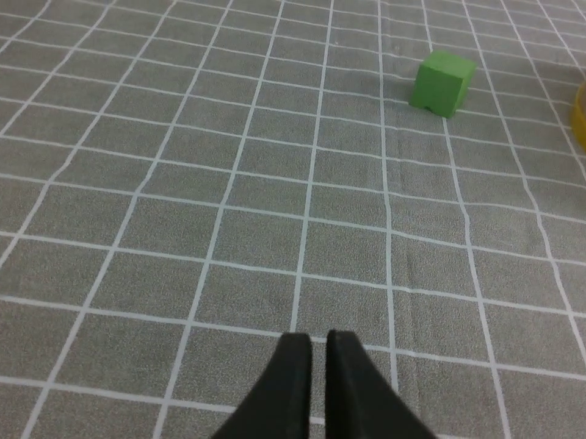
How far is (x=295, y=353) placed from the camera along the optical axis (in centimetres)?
10.2

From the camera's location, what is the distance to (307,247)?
0.302 metres

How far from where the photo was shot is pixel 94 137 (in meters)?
0.353

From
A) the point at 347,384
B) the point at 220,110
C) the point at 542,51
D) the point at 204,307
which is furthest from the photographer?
the point at 542,51

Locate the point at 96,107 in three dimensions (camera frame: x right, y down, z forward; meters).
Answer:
(-0.133, -0.076, 0.377)

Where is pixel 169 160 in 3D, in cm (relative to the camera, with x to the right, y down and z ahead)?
(-7.7, -3.7, 34.4)

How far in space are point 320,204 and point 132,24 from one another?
10.58 inches

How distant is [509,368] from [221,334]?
0.444 feet

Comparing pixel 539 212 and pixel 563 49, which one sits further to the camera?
pixel 563 49

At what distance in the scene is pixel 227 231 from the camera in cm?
30.3

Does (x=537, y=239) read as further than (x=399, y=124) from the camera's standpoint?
No

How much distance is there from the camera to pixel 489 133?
1.363ft

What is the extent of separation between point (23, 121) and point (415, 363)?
283 millimetres

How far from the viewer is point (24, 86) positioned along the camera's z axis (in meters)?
0.386

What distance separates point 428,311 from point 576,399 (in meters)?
0.075

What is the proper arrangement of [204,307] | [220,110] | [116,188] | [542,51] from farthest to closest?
1. [542,51]
2. [220,110]
3. [116,188]
4. [204,307]

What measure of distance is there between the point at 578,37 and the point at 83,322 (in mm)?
575

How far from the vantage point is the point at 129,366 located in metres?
0.235

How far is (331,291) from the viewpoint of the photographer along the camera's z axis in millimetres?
280

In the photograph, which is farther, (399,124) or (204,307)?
(399,124)

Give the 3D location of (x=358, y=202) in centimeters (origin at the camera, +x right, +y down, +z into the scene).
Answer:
(4.0, -1.1, 33.6)

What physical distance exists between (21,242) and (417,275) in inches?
8.06

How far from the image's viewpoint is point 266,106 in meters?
0.406
